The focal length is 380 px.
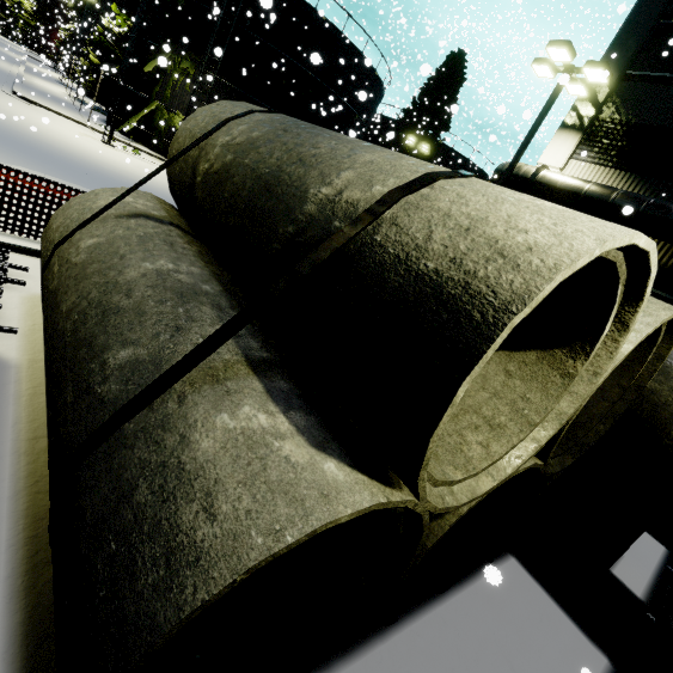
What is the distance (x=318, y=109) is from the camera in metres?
26.0

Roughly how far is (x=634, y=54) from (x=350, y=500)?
17153 mm

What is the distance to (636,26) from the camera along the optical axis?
1197 centimetres

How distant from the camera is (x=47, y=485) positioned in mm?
3261

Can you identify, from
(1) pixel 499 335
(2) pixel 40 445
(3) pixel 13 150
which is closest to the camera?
(1) pixel 499 335

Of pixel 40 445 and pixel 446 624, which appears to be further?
pixel 446 624

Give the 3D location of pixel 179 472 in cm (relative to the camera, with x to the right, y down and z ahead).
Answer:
(-75, 66, 189)

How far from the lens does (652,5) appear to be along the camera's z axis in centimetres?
1173

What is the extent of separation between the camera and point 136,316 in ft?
9.49

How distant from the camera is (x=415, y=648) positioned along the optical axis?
3.49 m

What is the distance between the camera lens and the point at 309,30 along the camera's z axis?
2331cm

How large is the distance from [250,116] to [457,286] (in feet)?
12.6

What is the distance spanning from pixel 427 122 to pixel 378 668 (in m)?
37.7

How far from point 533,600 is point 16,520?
5.52 metres

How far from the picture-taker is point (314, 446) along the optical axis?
6.82 ft

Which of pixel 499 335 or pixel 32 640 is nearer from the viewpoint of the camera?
pixel 499 335

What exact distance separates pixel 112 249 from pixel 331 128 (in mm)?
27640

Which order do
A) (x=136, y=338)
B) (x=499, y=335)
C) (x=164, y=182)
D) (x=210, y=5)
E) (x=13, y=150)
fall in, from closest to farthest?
(x=499, y=335) < (x=136, y=338) < (x=13, y=150) < (x=164, y=182) < (x=210, y=5)

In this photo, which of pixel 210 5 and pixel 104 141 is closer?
pixel 104 141

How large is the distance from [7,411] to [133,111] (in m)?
28.7

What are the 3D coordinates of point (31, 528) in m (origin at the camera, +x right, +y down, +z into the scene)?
(-2.25, 1.42, 2.93)

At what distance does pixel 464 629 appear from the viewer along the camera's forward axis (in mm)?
3919

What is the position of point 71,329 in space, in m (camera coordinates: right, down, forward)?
(-2.09, -0.06, 3.09)
